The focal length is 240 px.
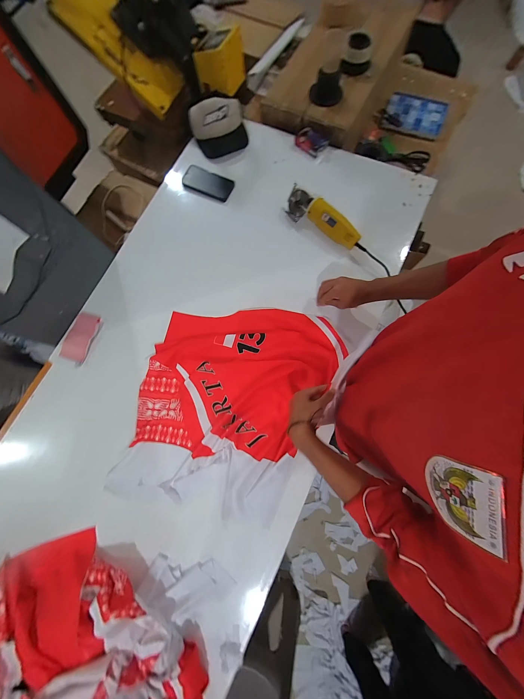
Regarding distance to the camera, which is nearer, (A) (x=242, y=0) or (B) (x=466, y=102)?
(B) (x=466, y=102)

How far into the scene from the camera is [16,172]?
45.8 centimetres

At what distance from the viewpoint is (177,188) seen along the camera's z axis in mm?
750

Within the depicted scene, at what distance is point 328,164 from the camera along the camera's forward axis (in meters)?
0.75

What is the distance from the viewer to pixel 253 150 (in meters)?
0.77

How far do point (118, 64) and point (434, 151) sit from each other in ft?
3.75

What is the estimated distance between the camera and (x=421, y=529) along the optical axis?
316 millimetres

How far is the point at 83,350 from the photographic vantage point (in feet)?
2.15

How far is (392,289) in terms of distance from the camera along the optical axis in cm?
52.7

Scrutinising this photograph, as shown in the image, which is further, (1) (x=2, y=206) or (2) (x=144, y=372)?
(2) (x=144, y=372)

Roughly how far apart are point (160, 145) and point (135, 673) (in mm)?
1740

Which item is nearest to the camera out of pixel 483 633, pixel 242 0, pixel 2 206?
pixel 483 633

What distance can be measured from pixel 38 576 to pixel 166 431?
406 millimetres

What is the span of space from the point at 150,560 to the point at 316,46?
1.57 meters

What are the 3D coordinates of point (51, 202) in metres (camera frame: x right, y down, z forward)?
(-0.463, -0.324, 0.523)

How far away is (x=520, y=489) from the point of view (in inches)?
6.56

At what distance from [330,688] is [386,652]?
30.3cm

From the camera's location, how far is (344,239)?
66.0 centimetres

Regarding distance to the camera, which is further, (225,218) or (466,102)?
(466,102)

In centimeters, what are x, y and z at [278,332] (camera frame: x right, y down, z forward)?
(4.4, -4.5, 65.0)

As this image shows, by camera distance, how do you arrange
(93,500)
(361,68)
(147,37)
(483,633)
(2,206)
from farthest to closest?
(147,37) > (361,68) > (93,500) > (2,206) > (483,633)

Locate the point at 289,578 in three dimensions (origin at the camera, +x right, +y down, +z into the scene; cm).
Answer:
(13.7, 112.6, 116.6)

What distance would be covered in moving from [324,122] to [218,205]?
16.43 inches
